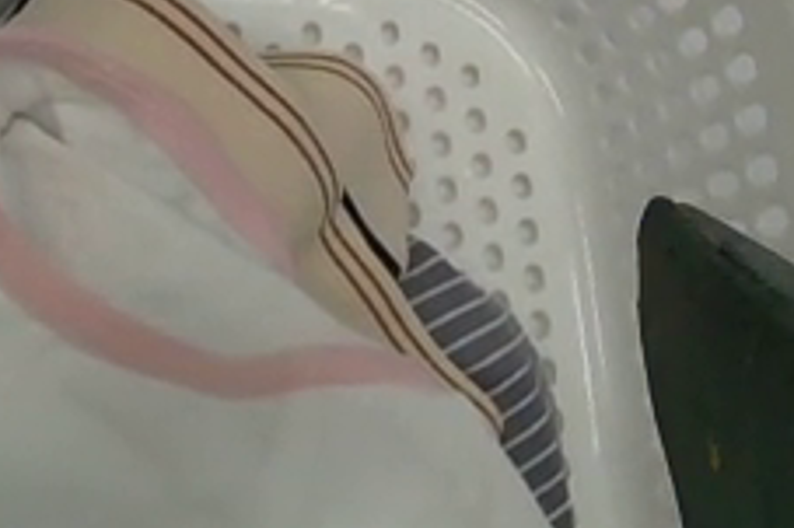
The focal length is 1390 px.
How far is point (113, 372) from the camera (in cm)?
22.4
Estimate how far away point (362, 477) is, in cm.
22.9
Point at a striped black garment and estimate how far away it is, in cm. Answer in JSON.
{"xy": [466, 316], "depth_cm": 31.7}
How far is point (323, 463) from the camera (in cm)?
22.9
